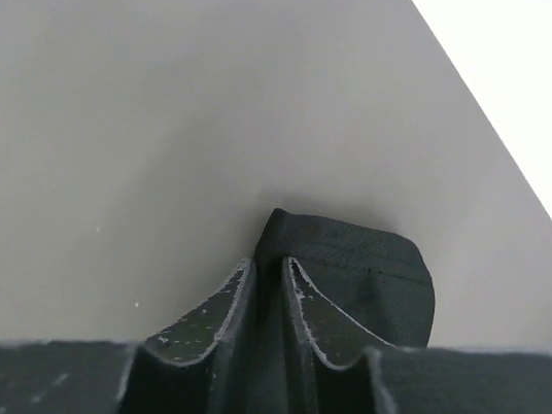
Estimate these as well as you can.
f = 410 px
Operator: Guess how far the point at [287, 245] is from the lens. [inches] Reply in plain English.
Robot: It's 5.8 inches away.
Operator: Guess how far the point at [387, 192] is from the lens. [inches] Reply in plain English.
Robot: It's 6.8 inches away.
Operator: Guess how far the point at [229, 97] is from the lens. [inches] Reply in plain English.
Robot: It's 5.5 inches away.
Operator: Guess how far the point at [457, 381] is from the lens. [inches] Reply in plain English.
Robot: It's 1.3 inches away.
